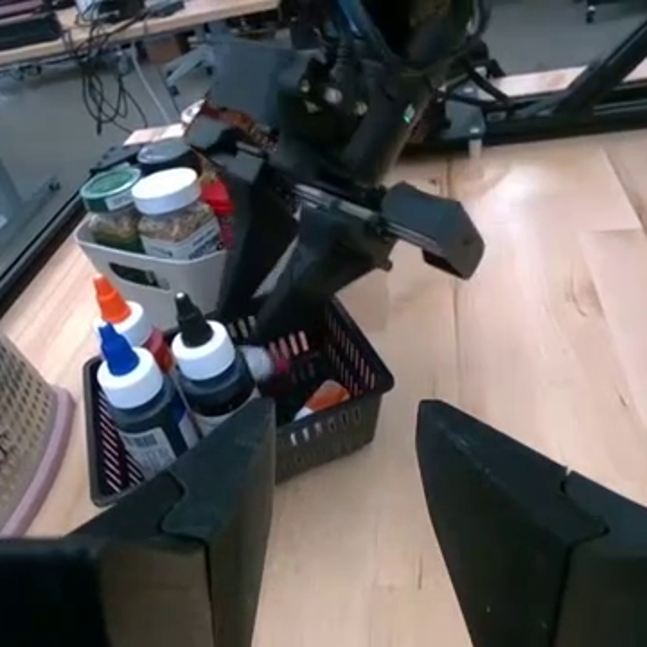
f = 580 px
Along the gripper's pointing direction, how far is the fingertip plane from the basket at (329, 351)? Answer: Projected onto the approach axis, the distance from the fingertips to the basket at (329, 351) comes to 0.245 metres.
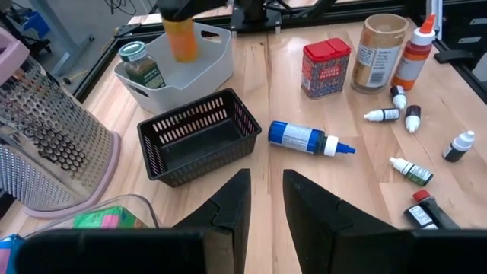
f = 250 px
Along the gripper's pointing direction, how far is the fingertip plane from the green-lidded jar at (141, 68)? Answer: Projected onto the approach axis, the distance from the fingertips to the green-lidded jar at (141, 68) comes to 0.335 metres.
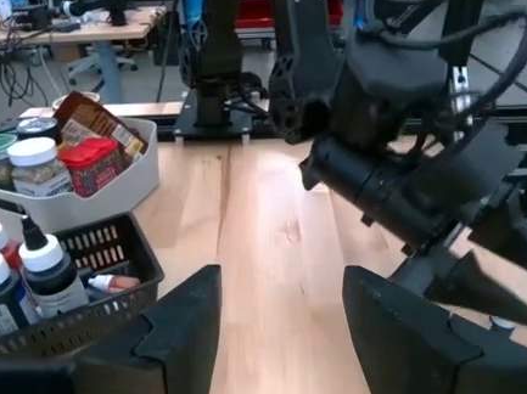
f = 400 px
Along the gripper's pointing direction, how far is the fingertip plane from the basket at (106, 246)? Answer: Projected onto the approach axis, the distance from the fingertips to the basket at (106, 246) comes to 0.267 metres.
